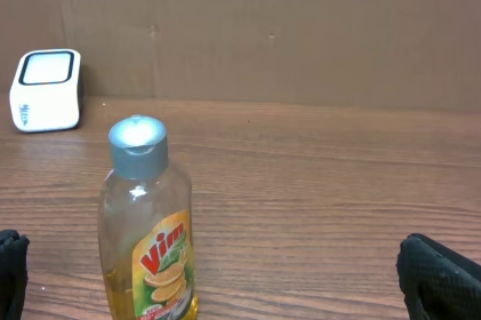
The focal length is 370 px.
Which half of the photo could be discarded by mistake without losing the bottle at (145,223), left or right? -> Right.
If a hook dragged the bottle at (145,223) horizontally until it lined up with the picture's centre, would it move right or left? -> Right.
